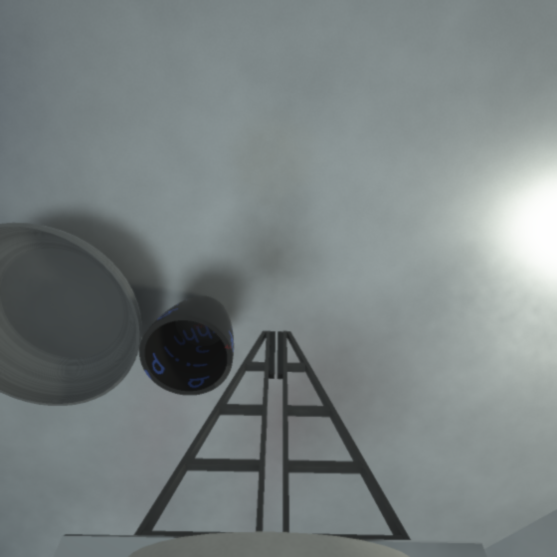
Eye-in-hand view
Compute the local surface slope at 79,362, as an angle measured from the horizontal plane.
~34°

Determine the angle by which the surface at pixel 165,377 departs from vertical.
~3°

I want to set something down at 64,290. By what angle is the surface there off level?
~0°

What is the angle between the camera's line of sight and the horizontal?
~71°

